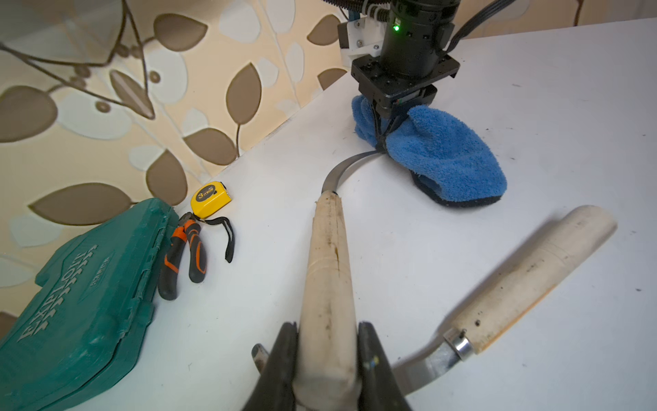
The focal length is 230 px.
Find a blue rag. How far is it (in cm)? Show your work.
Location: (450, 161)
Edge pixels: (402, 122), (495, 201)
Span in pixels = sqrt((495 - 402)**2 + (201 - 122)**2) = 122 px
Actual span ~ 12.5 cm
Depth = focal length * actual span / span in pixels = 230 * 12.5 / 122 = 23.6 cm
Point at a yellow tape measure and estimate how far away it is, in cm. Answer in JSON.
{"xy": [210, 197], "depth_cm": 35.9}
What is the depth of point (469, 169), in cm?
20.3
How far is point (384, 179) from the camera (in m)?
0.283
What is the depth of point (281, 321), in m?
0.211
